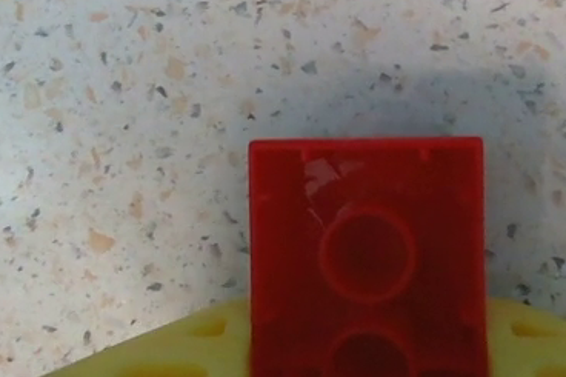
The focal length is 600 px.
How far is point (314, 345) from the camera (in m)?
0.08
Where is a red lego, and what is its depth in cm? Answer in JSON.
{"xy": [371, 368], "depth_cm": 7.6}
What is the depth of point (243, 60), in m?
0.11
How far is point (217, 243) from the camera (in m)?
0.11
